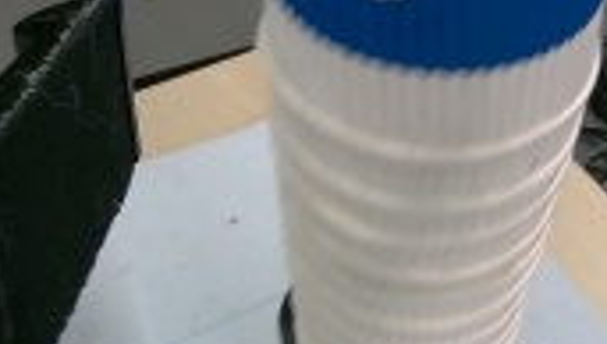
Pixel (x=296, y=235) sits 20.7 cm from the camera.
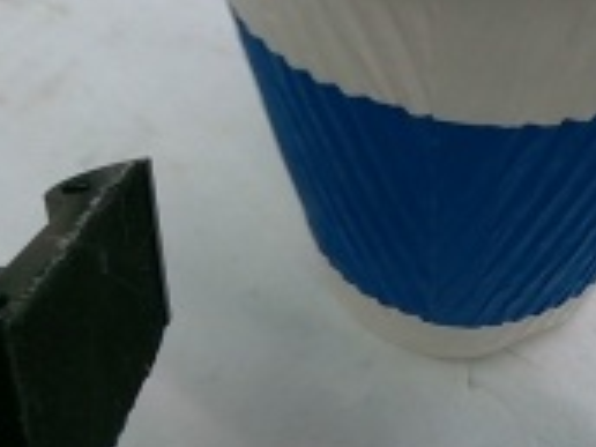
Pixel (x=344, y=434) sits 13.0 cm from the camera.
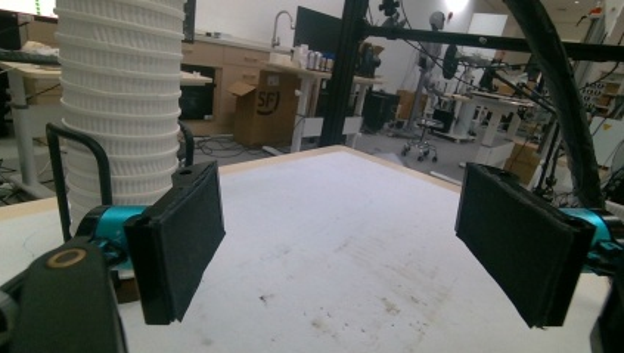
Pixel (x=227, y=220) sits 38.7 cm from the camera.
